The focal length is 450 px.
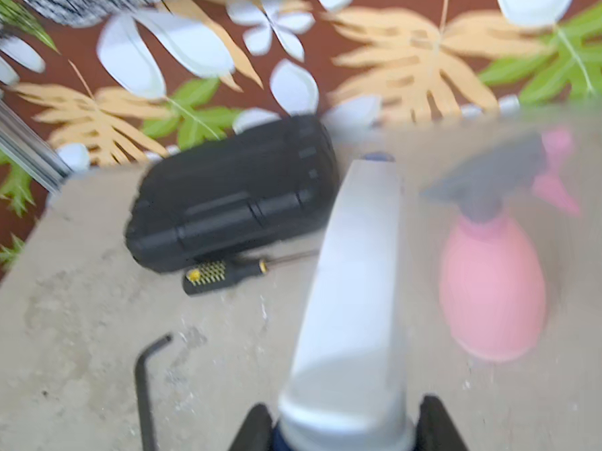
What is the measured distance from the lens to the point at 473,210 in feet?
0.907

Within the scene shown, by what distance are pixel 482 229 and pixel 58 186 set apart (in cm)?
75.3

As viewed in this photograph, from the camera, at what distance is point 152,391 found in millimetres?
497

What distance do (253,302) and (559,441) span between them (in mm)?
302

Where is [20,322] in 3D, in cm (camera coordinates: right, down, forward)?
(-35.4, 11.0, 63.0)

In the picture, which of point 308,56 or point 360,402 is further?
point 308,56

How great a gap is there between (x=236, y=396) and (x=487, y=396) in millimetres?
227

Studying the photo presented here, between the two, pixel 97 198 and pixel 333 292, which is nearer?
pixel 333 292

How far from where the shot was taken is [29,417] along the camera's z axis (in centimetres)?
54.0

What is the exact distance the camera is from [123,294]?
23.14 inches

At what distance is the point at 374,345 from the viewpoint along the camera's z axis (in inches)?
3.43

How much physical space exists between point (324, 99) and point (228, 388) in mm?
340

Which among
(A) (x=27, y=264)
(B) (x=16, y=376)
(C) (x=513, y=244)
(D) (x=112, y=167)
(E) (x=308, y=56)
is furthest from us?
(D) (x=112, y=167)

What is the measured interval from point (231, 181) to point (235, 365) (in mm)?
181

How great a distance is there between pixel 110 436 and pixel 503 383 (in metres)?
0.374

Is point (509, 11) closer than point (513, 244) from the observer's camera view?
No

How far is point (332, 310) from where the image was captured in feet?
0.308

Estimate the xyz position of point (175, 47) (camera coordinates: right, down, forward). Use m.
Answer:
(-0.157, -0.214, 0.570)

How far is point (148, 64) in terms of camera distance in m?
0.601

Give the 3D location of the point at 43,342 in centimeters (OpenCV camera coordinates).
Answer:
(-30.5, 12.6, 59.3)

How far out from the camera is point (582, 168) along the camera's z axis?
0.436 metres

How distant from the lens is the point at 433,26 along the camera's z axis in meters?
0.472

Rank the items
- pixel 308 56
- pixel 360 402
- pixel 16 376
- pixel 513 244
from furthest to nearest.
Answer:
pixel 16 376
pixel 308 56
pixel 513 244
pixel 360 402
